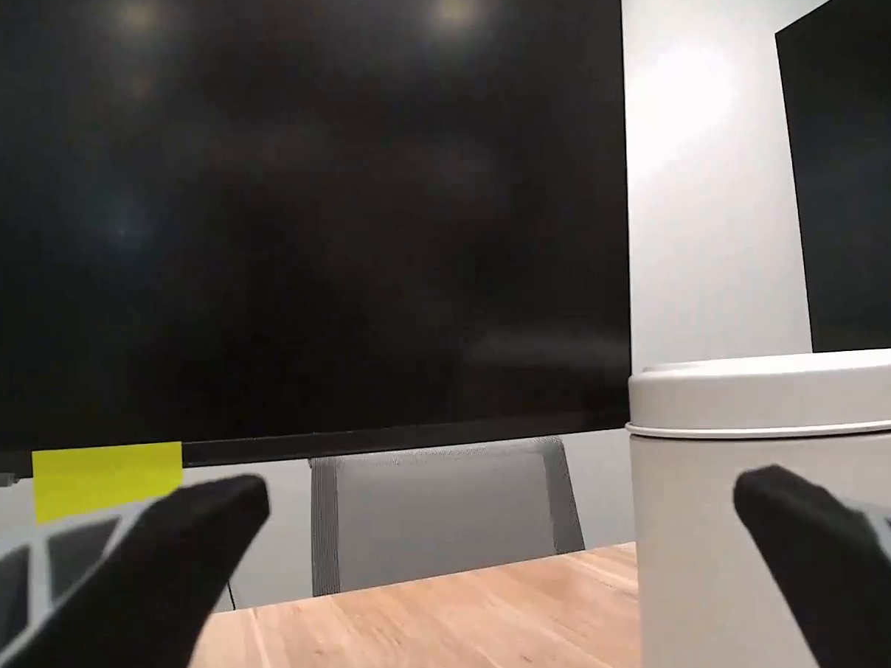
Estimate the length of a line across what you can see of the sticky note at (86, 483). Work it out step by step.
Real span ≈ 7.7 cm
Edges: (33, 487), (180, 478)
Apparent span = √((180 - 33)² + (487 - 478)²) = 147 px
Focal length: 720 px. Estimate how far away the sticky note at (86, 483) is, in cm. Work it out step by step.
Depth = focal length × real span / apparent span = 720 × 7.7 / 147 = 37.7 cm
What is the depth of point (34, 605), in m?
0.07
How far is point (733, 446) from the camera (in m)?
0.33
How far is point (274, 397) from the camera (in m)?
0.41
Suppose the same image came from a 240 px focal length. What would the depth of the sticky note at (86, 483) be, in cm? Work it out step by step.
Depth = focal length × real span / apparent span = 240 × 7.7 / 147 = 12.6 cm
